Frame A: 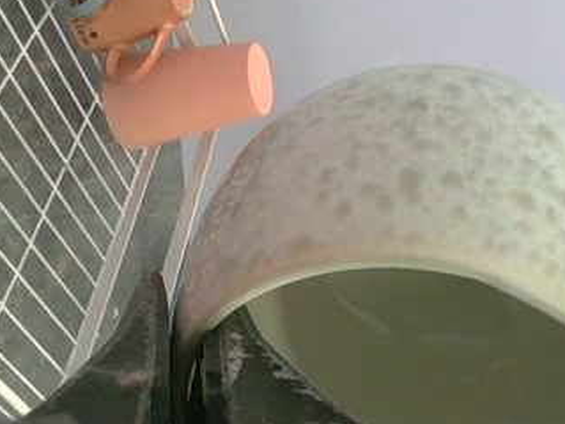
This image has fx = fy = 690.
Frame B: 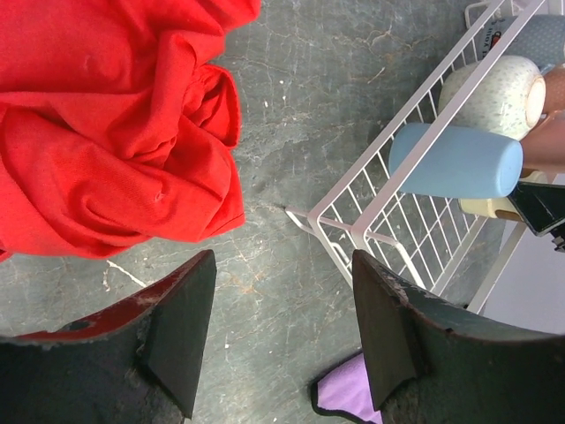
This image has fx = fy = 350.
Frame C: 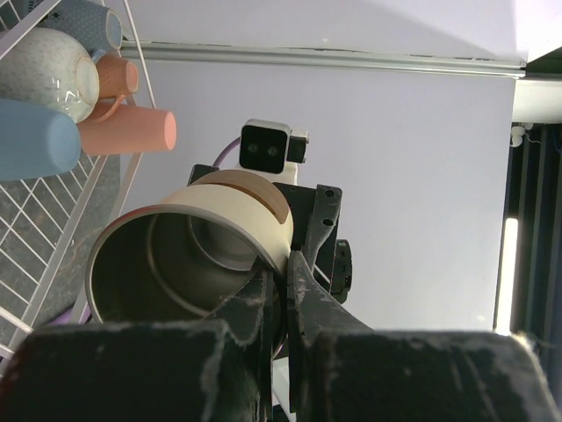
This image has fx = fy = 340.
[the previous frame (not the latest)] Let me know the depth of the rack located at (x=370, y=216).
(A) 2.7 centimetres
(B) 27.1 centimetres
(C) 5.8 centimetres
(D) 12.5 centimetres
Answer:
B
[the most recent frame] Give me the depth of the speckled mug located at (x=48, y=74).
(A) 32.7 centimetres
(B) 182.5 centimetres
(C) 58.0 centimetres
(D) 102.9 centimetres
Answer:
A
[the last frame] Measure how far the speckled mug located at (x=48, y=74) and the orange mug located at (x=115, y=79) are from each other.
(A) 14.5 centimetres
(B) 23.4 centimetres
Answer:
A
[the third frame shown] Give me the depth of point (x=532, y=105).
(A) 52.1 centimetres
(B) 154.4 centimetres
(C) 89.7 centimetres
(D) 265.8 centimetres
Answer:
B
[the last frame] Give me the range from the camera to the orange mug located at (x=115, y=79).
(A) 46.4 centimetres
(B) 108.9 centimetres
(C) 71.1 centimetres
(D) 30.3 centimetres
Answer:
A
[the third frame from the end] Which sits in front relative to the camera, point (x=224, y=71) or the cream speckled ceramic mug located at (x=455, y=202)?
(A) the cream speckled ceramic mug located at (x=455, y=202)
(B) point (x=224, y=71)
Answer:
A
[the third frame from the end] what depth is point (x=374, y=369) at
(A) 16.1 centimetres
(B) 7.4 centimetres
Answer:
A
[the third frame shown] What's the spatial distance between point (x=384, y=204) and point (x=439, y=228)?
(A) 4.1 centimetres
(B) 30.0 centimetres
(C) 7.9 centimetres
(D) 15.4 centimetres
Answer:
D
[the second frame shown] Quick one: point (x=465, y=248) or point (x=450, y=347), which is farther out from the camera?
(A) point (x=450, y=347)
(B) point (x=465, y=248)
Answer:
B
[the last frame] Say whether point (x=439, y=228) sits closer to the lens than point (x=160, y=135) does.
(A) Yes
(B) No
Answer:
B
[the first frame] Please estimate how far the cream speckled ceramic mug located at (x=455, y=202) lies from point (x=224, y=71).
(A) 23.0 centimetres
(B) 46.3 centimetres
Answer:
B
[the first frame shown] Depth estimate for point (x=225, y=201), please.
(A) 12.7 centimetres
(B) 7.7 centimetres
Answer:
A
